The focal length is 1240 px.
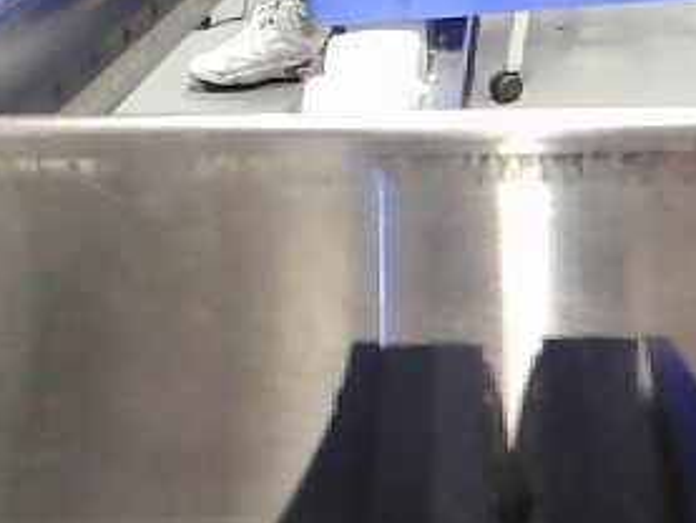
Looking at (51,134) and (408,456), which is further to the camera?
(51,134)

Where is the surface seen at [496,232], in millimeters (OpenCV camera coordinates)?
(23, -4, 196)

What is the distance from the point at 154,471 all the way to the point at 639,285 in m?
0.082

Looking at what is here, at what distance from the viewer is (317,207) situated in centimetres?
19.5

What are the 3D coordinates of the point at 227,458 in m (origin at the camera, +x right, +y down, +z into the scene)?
(-0.019, 0.031, 0.208)

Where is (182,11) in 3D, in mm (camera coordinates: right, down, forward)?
(-64, -96, 480)

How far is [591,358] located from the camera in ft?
0.361

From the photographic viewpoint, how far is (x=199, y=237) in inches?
7.75

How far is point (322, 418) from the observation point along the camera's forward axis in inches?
8.23

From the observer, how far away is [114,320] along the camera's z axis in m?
0.202

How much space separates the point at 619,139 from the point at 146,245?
7.4cm

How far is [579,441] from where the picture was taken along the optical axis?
0.100 m

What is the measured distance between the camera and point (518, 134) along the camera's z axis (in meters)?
0.191

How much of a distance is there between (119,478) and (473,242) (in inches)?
2.64

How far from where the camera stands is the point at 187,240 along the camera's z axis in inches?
7.76

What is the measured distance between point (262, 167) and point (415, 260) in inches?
1.12

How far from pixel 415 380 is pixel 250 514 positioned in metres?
0.112

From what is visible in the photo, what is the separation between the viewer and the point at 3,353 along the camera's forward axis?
0.207 m
